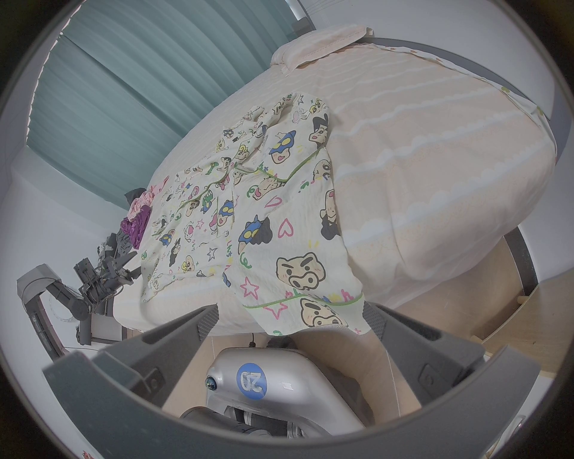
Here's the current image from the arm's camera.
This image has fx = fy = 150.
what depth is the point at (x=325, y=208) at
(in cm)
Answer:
About 16.4 cm from the camera.
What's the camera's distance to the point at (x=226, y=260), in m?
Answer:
Roughly 0.211 m from the viewpoint.
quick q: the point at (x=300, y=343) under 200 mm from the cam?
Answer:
No.
